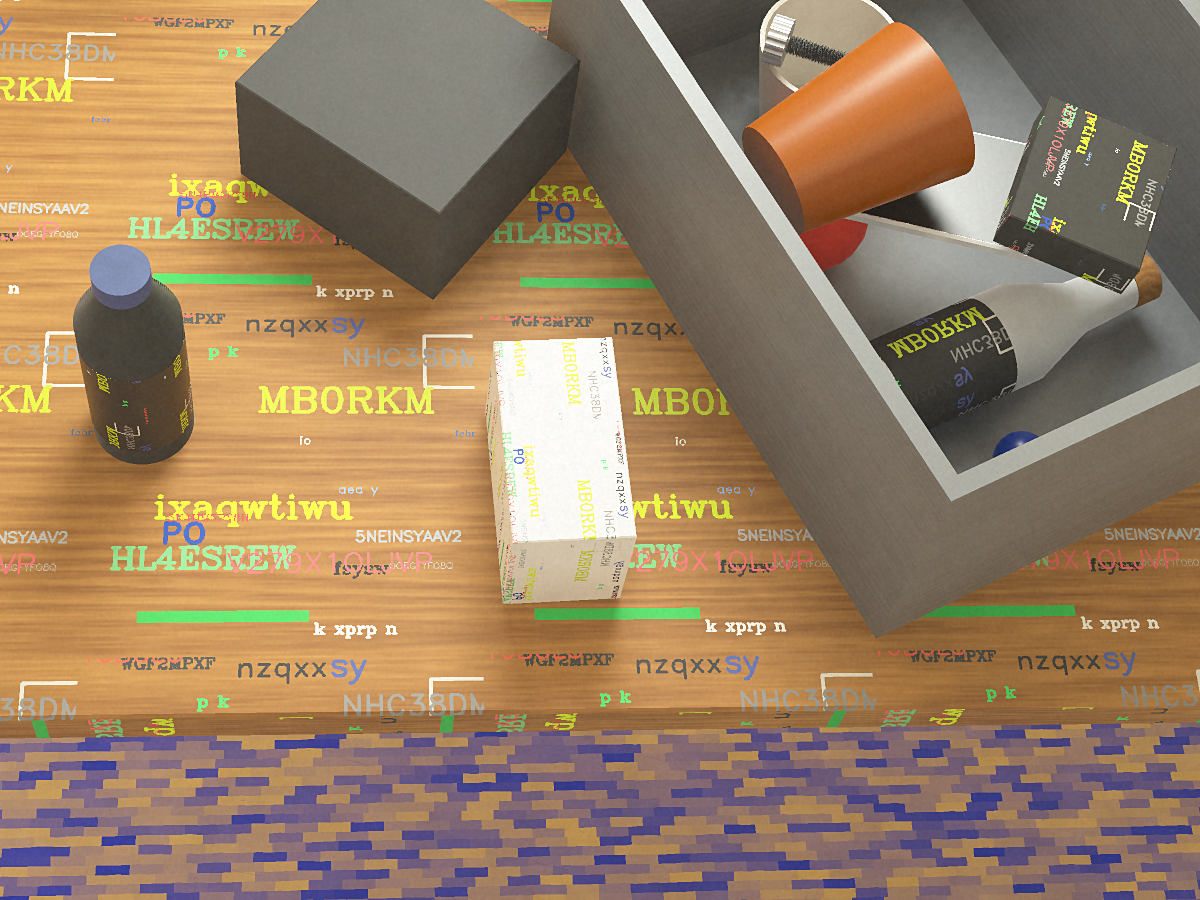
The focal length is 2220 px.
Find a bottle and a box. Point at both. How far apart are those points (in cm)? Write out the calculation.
Bottle: at (133, 359), depth ≈ 112.7 cm
Box: at (559, 470), depth ≈ 116.1 cm
Offset across the image ≈ 22.3 cm
Depth offset = 116.1 - 112.7 = 3.4 cm
Distance = √(offset across the image² + depth offset²) = √(22.3² + 3.4²) = 22.6 cm
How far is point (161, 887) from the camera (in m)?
1.970
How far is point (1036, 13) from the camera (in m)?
1.369
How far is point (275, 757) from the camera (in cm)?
203.7
